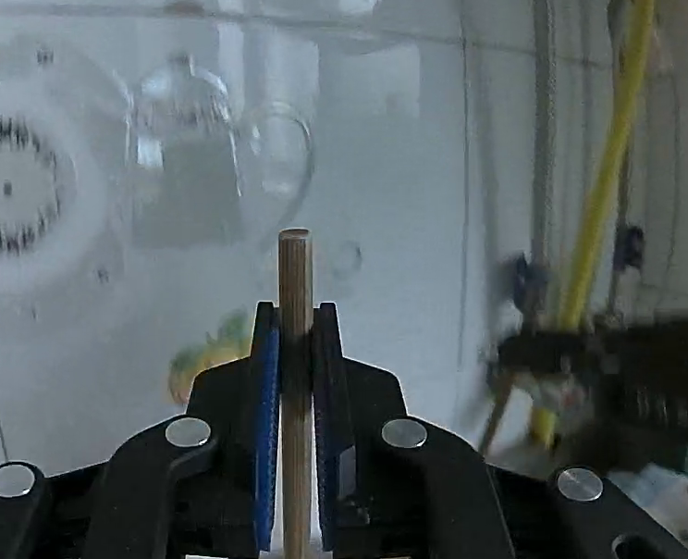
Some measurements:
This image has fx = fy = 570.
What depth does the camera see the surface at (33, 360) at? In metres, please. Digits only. 0.261
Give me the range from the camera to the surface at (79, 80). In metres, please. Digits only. 0.244
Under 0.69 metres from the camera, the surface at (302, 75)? Yes
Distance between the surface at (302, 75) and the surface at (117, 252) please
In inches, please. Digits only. 5.7
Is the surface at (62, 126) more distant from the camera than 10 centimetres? Yes
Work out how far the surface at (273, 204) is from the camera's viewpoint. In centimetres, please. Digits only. 32.2
